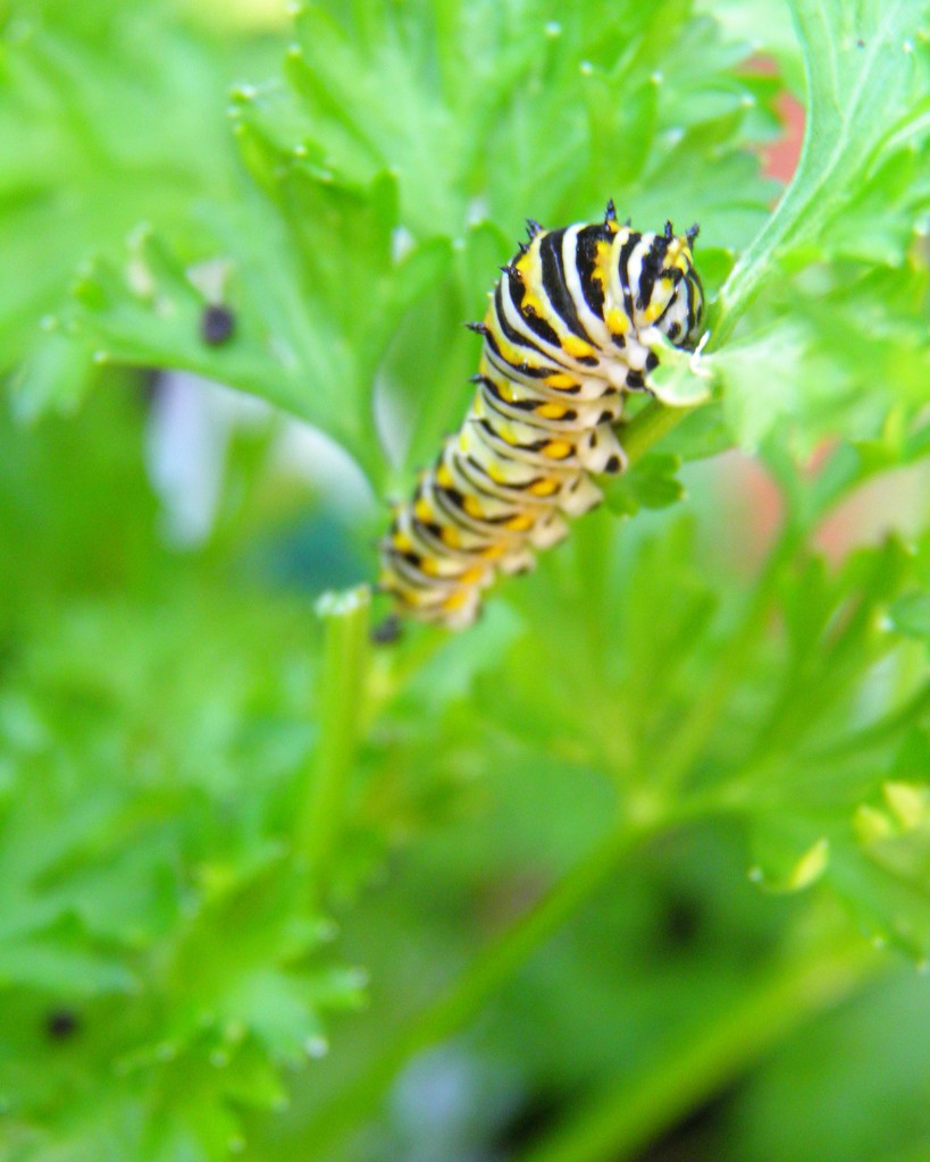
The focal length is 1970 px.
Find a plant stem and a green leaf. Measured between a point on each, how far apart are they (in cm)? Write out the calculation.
Plant stem: pixel (334, 725), depth ≈ 12.7 cm
Green leaf: pixel (645, 485), depth ≈ 10.9 cm
Difference in the image plane ≈ 2.3 cm
Depth difference = 12.7 - 10.9 = 1.8 cm
Straight-line distance = sqrt(difference in the image plane^2 + depth difference^2) = sqrt(2.3^2 + 1.8^2) = 2.9 cm
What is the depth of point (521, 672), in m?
0.14
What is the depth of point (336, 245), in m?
0.12
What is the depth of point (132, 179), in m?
0.15
